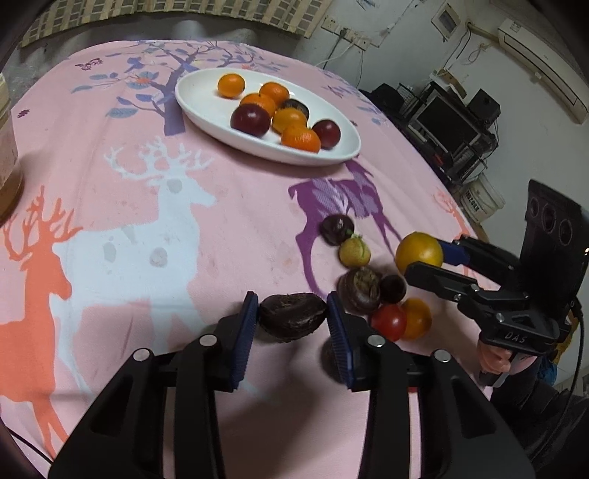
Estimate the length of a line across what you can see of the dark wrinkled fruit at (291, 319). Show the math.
True size ≈ 2.5 cm
Edges: (290, 294), (293, 341)
Size in pixels = √((293 − 290)² + (341 − 294)²) = 47 px
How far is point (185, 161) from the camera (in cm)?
17.8
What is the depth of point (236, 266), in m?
0.15
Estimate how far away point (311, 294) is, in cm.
12.0
